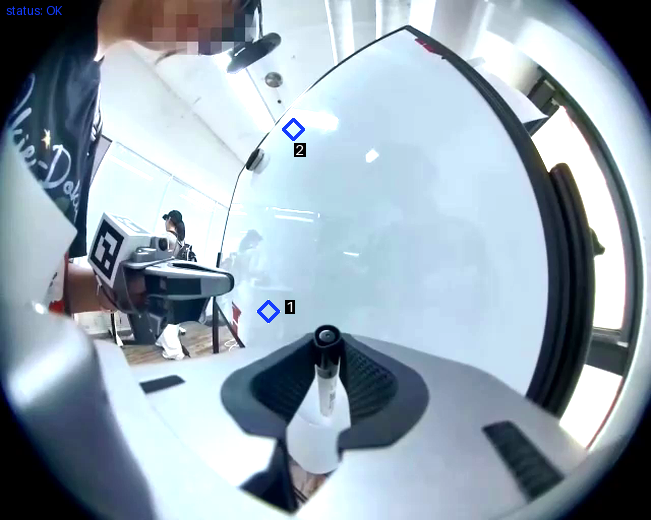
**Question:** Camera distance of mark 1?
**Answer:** Around 0.320 meters

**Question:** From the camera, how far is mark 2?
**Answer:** Around 0.396 meters

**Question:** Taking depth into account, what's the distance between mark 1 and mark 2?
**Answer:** Around 0.538 meters

